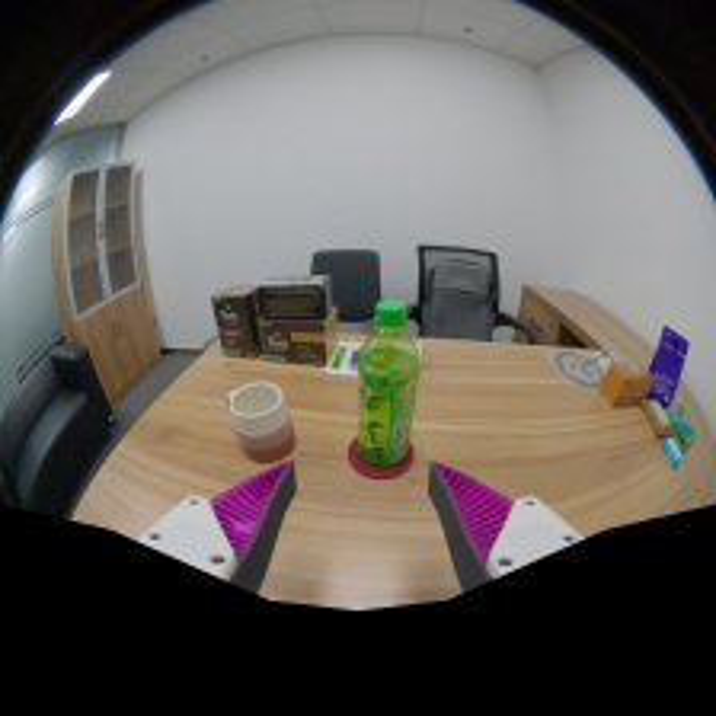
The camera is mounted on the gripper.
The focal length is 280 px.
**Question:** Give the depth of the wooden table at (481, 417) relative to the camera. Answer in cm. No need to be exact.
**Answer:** 41 centimeters

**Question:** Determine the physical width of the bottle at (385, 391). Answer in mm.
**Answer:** 58 millimeters

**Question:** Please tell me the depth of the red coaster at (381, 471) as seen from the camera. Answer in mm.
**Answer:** 327 millimeters

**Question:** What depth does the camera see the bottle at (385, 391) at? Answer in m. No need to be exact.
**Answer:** 0.27 meters

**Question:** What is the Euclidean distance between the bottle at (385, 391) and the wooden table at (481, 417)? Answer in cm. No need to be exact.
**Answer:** 23 centimeters

